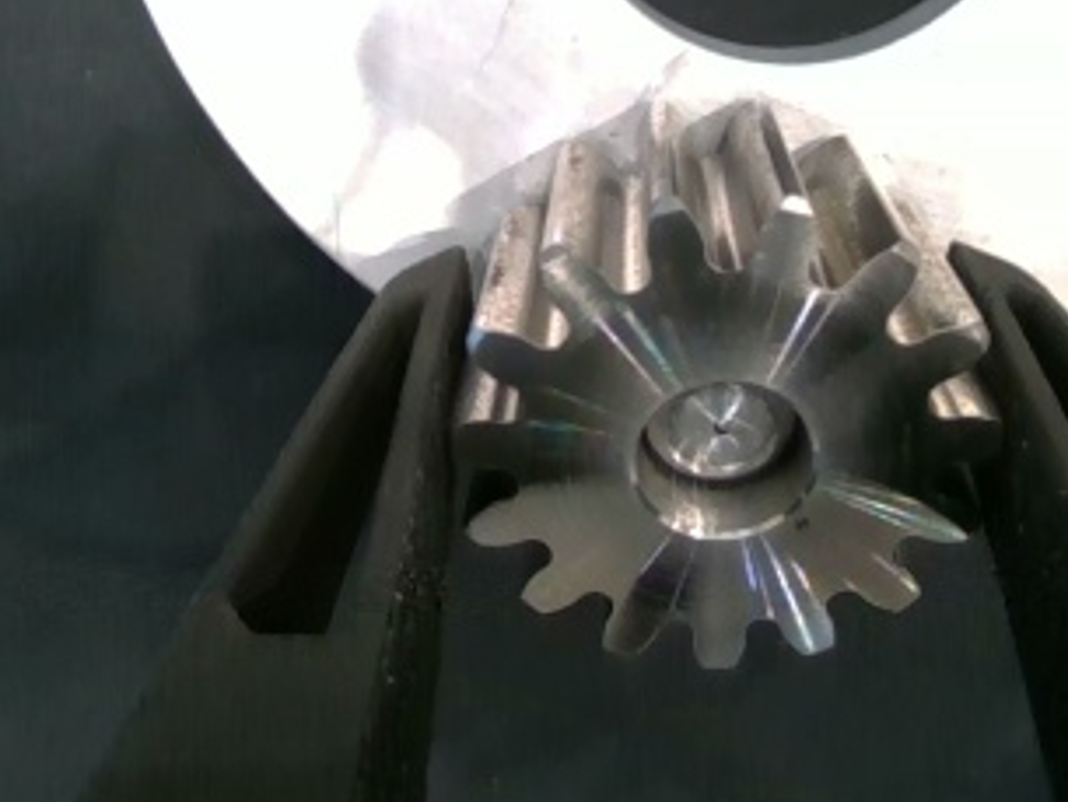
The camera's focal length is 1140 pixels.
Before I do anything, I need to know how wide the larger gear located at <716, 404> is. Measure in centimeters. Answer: 4.5 cm.
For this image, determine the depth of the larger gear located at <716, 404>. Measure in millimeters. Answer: 105 mm.
